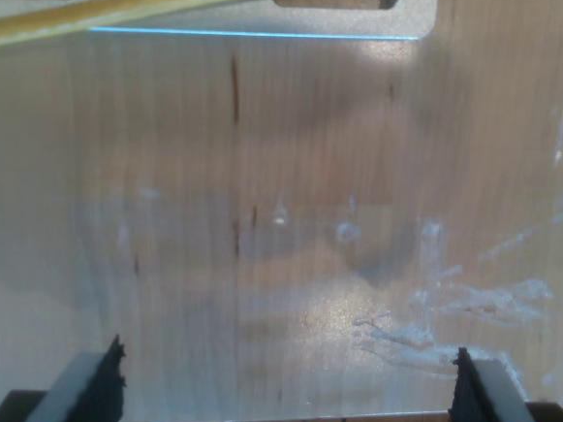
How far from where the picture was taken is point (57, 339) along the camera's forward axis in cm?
16.3

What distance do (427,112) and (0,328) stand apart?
0.420 ft

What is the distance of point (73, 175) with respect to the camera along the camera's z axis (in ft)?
0.498

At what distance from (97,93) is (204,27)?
0.103 ft

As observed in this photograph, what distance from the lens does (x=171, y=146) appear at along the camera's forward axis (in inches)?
5.99

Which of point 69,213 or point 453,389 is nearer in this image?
point 69,213

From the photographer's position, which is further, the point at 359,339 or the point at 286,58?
the point at 359,339

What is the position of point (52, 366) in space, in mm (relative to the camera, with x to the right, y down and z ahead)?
(-63, 43, 165)

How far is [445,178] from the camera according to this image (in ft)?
0.528

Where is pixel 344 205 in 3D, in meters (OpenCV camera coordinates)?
(0.017, -0.002, 0.160)

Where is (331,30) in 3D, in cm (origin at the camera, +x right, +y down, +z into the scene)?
(1.2, -4.4, 14.4)

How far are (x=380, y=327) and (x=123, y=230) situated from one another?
0.077m

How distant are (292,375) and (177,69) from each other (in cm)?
9.1

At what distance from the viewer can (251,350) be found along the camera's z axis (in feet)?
0.554

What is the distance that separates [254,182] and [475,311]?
76 millimetres

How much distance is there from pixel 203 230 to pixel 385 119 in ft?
0.185

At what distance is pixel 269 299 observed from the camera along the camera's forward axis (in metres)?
0.165

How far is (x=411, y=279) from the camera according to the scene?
0.550ft

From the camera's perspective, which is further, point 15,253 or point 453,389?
point 453,389

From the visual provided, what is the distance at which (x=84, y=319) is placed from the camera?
16.2cm

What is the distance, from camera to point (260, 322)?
0.167 meters
